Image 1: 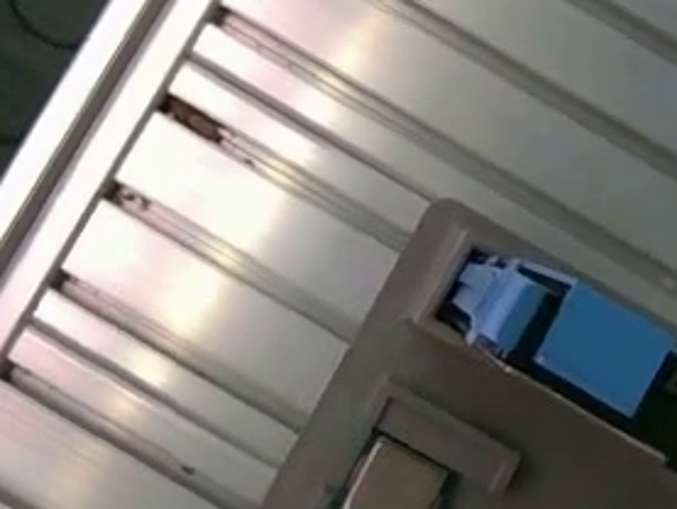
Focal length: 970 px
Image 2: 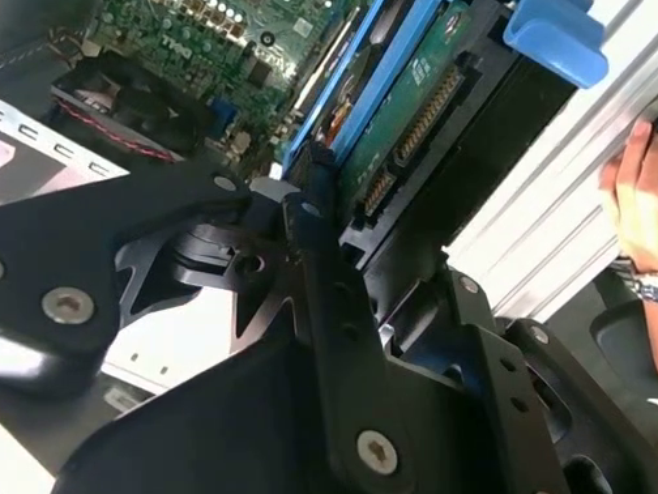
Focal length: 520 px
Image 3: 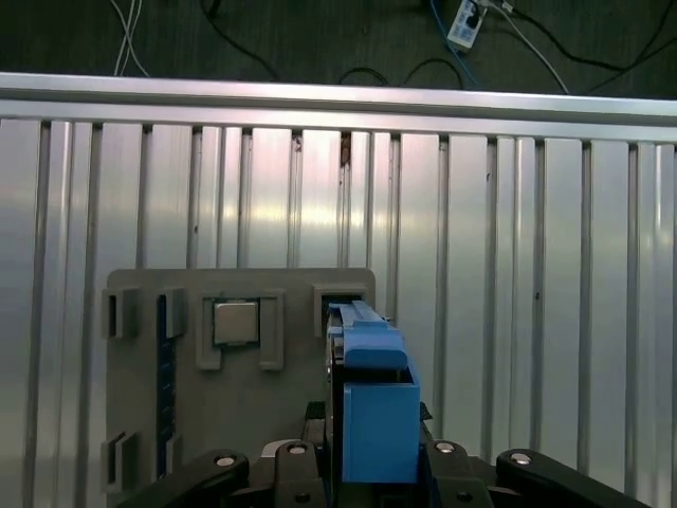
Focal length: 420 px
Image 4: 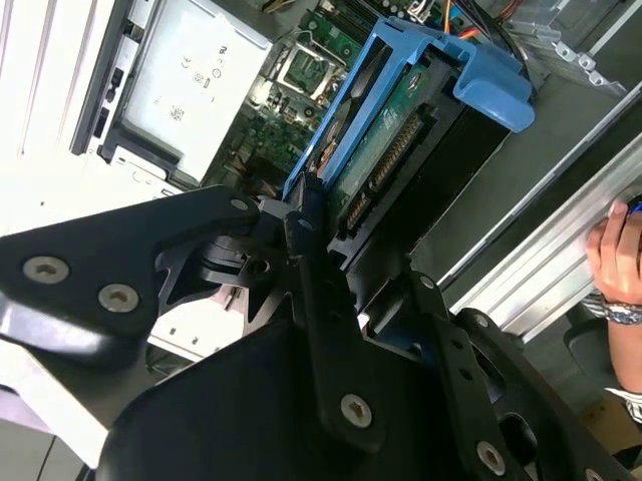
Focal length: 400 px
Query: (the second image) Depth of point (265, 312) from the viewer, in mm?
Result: Approximately 102 mm
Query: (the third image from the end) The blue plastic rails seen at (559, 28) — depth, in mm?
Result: Approximately 97 mm
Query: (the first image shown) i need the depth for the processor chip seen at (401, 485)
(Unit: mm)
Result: Approximately 363 mm
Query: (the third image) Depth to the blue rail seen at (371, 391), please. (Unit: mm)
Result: Approximately 114 mm
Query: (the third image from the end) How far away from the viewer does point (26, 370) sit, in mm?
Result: Approximately 62 mm
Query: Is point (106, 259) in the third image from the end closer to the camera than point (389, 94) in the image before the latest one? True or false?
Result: True
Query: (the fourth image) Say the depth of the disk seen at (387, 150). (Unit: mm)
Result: Approximately 121 mm
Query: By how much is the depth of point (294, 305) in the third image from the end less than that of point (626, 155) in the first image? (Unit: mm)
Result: 286 mm
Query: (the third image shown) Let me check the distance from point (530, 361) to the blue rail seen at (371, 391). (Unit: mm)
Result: Approximately 273 mm
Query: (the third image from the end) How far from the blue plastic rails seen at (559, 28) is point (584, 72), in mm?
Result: Approximately 10 mm
